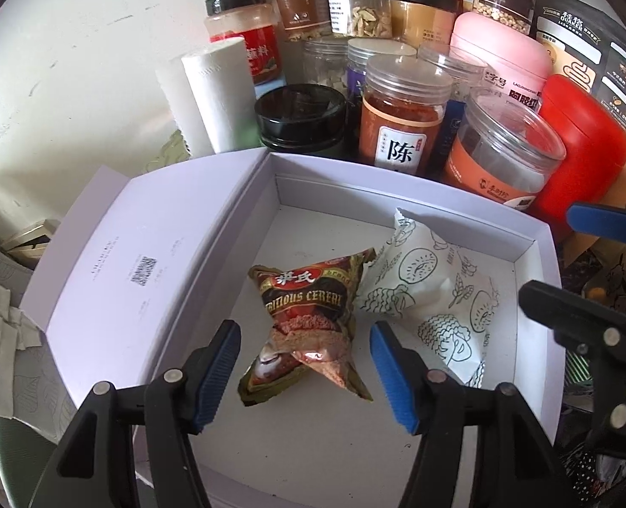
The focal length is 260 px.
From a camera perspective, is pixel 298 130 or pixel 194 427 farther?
pixel 298 130

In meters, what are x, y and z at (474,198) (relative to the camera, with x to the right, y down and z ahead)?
(0.122, -0.042, 0.168)

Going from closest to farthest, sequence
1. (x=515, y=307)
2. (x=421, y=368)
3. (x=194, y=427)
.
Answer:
(x=194, y=427), (x=421, y=368), (x=515, y=307)

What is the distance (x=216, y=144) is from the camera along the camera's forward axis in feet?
0.736

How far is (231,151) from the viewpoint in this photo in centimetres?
22.9

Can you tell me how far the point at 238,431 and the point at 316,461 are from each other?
5.9 cm

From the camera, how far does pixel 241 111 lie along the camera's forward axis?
0.206 m

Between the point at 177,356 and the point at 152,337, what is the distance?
0.020 meters

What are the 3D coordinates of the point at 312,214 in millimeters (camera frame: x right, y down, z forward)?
(0, -36, 240)

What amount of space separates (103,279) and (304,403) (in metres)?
0.195

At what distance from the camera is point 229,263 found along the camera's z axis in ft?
0.583

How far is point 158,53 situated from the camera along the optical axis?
23.1cm

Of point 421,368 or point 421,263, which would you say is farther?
point 421,263

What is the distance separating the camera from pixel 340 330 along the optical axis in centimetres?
13.2

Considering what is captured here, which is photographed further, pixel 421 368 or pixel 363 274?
pixel 363 274

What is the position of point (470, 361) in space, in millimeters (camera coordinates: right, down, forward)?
(100, 68, 133)

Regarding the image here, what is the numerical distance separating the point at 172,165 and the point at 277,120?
14.3 cm

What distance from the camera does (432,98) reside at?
0.147 meters

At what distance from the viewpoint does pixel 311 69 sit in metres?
0.247

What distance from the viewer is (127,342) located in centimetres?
12.5

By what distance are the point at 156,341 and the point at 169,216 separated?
0.105 metres

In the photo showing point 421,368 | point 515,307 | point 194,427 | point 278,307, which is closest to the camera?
point 194,427

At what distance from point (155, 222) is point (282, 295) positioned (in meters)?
0.131
